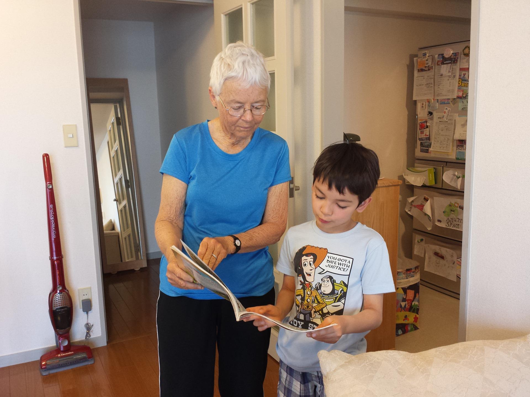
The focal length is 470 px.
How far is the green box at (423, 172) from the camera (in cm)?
362.9
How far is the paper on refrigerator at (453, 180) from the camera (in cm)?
342.8
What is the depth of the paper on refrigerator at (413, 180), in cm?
370.6
